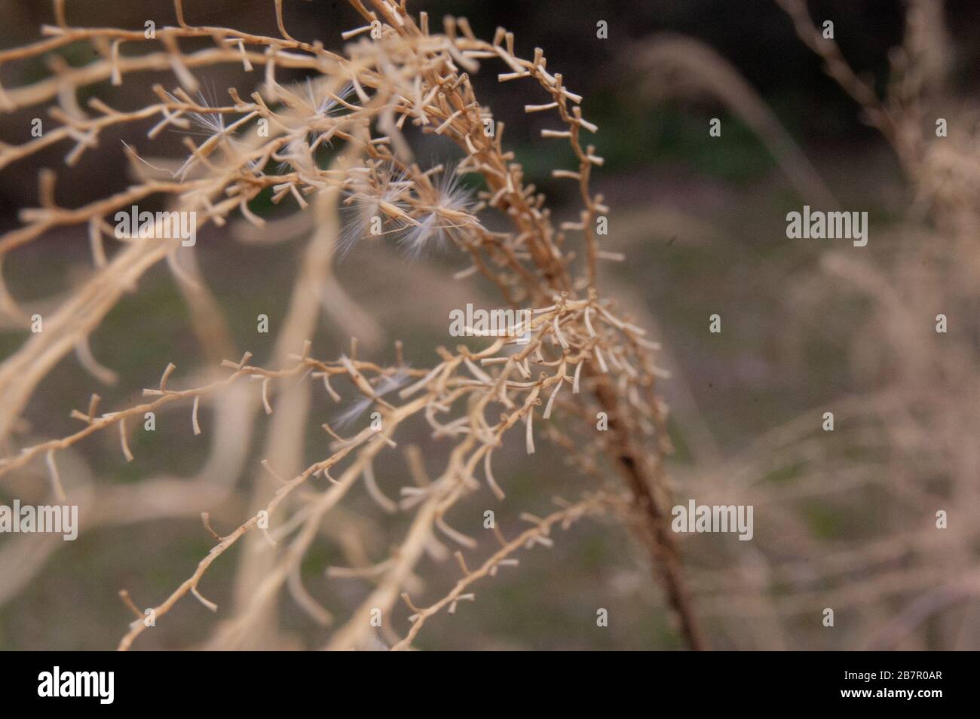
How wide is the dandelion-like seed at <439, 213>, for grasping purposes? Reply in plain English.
The dandelion-like seed at <439, 213> is approximately 0.4 inches in width.
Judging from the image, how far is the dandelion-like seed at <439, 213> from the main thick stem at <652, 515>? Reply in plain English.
The estimated distance from the main thick stem at <652, 515> to the dandelion-like seed at <439, 213> is 2.3 inches.
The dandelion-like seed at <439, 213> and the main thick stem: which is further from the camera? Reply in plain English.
Between the dandelion-like seed at <439, 213> and the main thick stem, the one lying at greater depth is the main thick stem.
